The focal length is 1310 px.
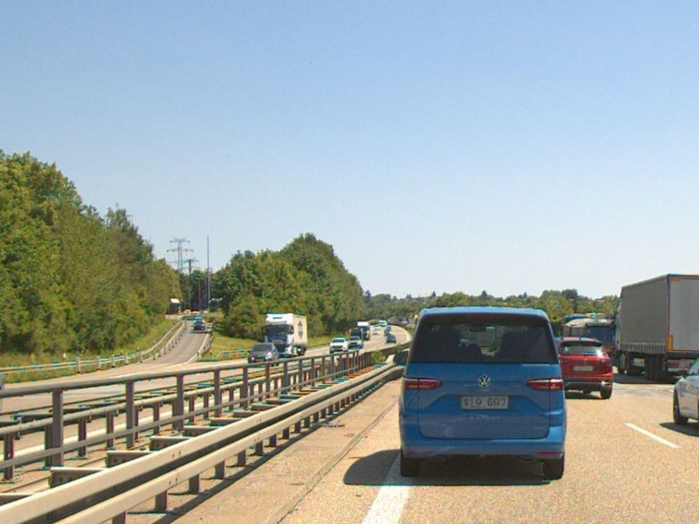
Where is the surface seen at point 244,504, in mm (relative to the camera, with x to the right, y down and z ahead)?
(-933, 2074, 11786)

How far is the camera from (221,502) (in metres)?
11.9

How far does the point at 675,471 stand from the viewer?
15.4 m

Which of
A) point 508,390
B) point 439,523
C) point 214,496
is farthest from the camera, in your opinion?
point 508,390

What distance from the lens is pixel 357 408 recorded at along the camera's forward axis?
28528 millimetres

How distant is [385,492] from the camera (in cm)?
1338

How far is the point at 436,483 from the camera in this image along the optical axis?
46.6 ft

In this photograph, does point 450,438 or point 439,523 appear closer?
point 439,523

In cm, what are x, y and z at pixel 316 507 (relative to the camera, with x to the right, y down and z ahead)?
(-31, 219, 1221)

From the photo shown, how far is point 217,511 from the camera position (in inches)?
446

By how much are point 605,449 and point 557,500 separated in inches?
243

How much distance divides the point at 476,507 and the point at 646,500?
178 cm

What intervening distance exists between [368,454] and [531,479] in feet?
12.3

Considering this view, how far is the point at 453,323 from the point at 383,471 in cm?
243

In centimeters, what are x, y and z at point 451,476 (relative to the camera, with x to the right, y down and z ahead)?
(117, 236, 1496)

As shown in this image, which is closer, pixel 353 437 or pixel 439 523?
pixel 439 523

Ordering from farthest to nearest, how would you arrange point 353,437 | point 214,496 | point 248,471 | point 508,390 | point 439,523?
1. point 353,437
2. point 248,471
3. point 508,390
4. point 214,496
5. point 439,523

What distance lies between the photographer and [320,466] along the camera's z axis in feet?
50.3

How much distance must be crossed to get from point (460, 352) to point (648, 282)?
40635mm

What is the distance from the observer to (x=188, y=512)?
1132cm

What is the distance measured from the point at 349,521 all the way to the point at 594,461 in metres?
6.18

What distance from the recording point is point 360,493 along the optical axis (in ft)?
43.9

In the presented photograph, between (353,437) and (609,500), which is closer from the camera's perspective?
(609,500)
